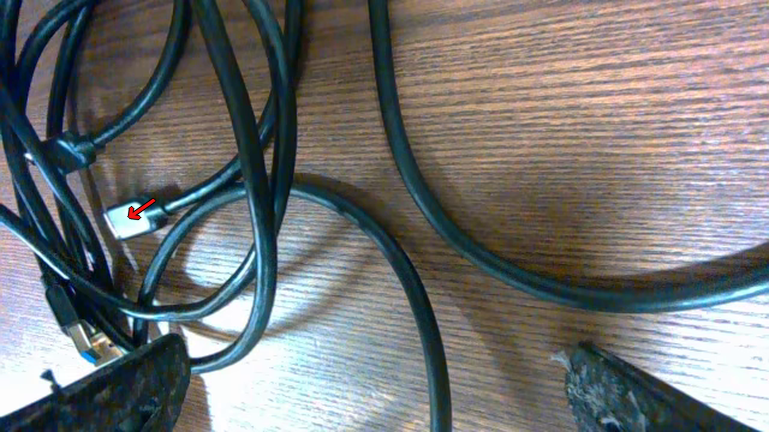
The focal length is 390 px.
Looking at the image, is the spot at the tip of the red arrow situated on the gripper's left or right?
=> left
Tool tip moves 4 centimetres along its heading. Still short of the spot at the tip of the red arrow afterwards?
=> yes
